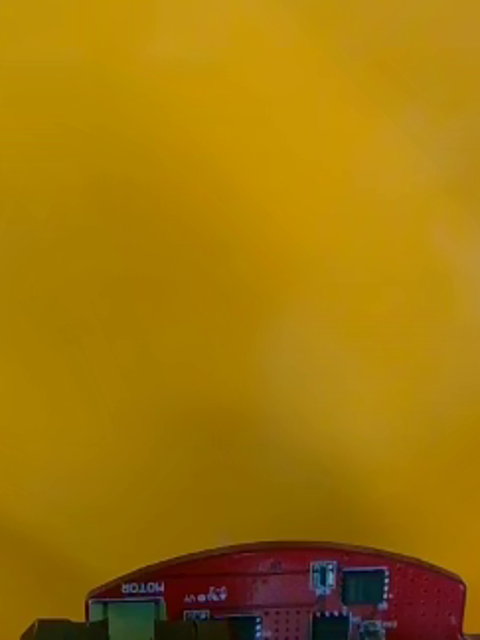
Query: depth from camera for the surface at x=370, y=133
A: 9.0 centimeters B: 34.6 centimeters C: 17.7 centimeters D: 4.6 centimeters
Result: C
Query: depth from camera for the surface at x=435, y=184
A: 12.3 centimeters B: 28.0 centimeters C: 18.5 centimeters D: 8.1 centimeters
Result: C
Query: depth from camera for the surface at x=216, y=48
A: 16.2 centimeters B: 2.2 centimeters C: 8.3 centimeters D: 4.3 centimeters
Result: A
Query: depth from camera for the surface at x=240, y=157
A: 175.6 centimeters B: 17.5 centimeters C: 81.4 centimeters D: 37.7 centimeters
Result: B
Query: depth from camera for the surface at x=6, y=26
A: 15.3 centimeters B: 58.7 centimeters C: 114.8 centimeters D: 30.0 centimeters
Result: A
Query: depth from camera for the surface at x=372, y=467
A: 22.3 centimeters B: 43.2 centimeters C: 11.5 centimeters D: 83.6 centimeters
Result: A
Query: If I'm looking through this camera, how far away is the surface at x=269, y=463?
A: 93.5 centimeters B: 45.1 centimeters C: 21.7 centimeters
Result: C
